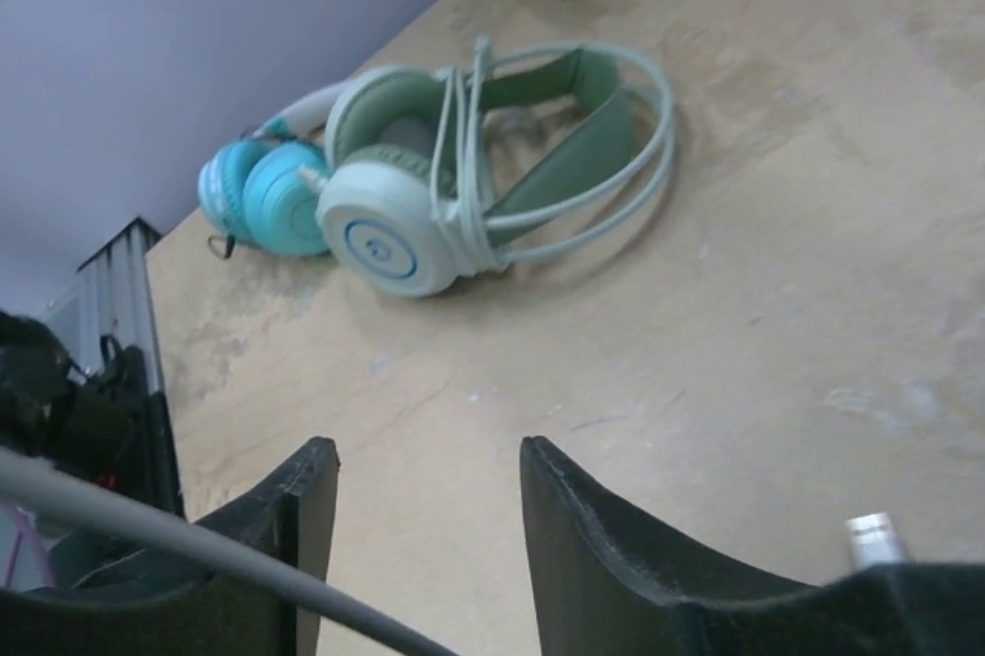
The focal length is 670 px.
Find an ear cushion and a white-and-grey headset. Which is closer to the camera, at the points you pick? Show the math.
Ear cushion: pixel (224, 173), depth ≈ 52.6 cm
White-and-grey headset: pixel (406, 214), depth ≈ 38.1 cm
Comparison: 38.1 < 52.6
Answer: white-and-grey headset
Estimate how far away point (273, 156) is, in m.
0.496
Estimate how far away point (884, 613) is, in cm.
3.4
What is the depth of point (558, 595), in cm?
10.4
